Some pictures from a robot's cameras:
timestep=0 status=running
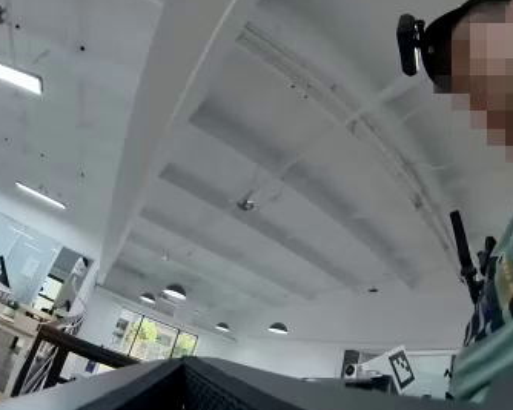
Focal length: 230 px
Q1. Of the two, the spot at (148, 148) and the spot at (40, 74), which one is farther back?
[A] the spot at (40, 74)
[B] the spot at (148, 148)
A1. A

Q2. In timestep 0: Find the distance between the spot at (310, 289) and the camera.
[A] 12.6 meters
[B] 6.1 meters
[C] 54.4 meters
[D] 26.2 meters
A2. B

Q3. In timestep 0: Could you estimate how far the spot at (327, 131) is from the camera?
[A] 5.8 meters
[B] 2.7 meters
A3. B

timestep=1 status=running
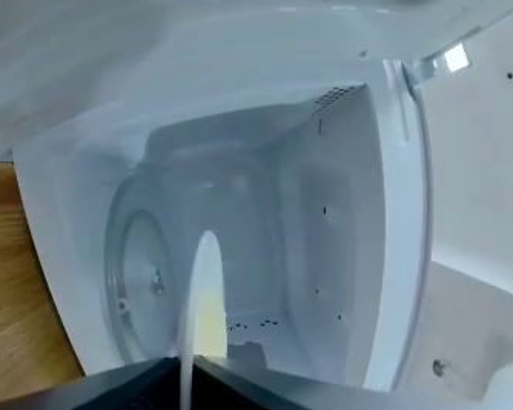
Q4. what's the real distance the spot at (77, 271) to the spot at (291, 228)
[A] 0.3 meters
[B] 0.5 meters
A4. A

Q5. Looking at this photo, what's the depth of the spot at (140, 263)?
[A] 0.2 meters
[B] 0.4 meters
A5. A

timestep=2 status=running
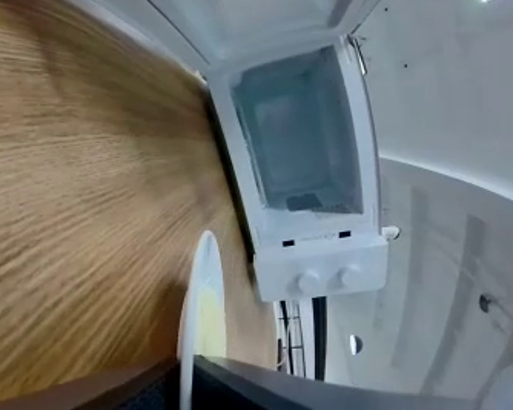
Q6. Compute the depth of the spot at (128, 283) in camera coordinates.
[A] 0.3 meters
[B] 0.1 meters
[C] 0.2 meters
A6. B

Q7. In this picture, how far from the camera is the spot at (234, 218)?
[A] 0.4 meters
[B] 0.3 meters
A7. A

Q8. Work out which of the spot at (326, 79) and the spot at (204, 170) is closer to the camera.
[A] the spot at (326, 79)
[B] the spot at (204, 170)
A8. B

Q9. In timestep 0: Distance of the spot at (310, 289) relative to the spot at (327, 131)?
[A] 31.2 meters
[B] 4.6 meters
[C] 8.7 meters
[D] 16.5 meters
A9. B

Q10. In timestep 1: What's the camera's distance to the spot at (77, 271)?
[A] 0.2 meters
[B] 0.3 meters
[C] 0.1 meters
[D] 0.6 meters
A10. C

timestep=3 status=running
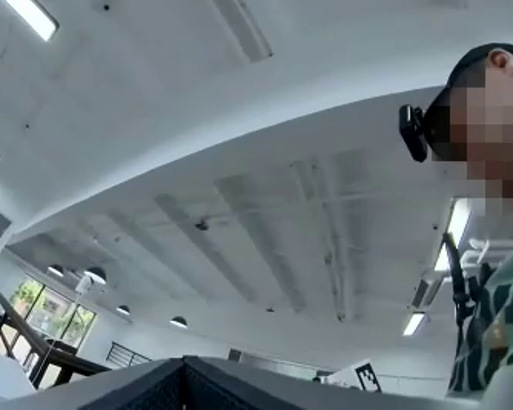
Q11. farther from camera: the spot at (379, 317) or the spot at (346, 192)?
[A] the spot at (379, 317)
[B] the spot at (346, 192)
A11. A

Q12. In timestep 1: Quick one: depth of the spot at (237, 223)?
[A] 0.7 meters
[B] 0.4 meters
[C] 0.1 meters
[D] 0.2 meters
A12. B

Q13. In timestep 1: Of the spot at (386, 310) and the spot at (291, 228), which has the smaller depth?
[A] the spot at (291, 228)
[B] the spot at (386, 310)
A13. B

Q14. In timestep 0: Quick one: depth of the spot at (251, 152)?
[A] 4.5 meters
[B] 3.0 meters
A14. B

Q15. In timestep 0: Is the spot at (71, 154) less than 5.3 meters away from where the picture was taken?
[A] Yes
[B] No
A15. A

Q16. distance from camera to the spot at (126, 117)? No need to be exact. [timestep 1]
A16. 0.1 meters.

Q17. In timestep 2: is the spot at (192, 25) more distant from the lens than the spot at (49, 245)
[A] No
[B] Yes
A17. B

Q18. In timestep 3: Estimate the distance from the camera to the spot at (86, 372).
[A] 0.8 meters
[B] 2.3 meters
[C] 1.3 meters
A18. A

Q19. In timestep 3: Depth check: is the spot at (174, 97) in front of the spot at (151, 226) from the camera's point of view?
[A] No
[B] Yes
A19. B

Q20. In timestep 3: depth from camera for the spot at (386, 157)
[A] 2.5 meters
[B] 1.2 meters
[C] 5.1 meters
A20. A

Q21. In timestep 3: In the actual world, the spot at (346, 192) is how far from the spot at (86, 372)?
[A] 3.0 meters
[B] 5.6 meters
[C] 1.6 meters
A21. A

